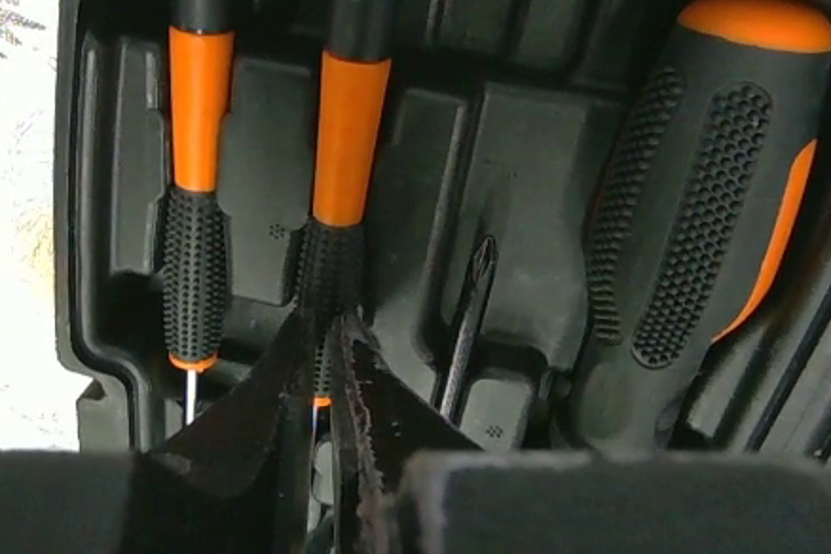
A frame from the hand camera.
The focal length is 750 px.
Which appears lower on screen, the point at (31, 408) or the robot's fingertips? the point at (31, 408)
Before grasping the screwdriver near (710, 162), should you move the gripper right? yes
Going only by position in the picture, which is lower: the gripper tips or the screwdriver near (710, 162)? the gripper tips
